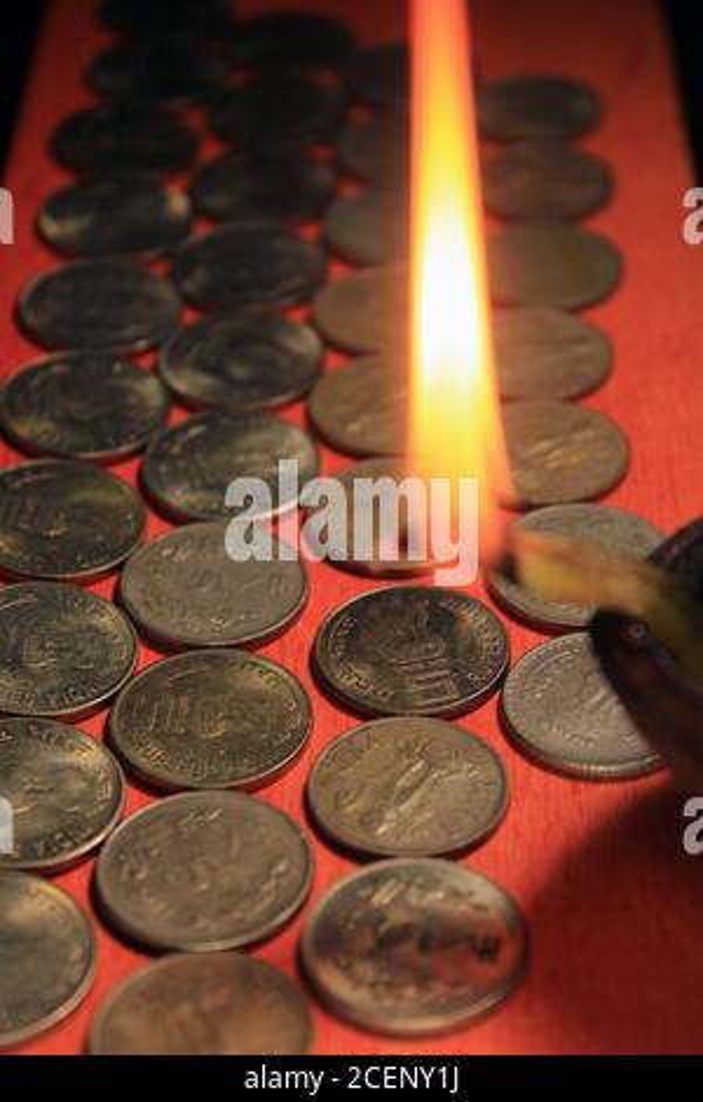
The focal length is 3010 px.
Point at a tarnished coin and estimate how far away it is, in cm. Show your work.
Location: (205, 1009)
Edge pixels: (97, 1016), (305, 1007)
Apparent size = sqrt((305 - 97)^2 + (1016 - 1007)^2) = 208 px
Actual size ≈ 2.4 cm
Distance = focal length * actual size / apparent size = 3010 * 2.4 / 208 = 34.7 cm
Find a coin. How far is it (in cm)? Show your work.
Location: (413, 948)
Edge pixels: (301, 953), (526, 941)
Apparent size = sqrt((526 - 301)^2 + (953 - 941)^2) = 225 px
Actual size ≈ 2.6 cm
Distance = focal length * actual size / apparent size = 3010 * 2.6 / 225 = 34.8 cm
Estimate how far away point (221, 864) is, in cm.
36.3
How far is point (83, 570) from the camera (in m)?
0.415
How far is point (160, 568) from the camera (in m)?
0.415
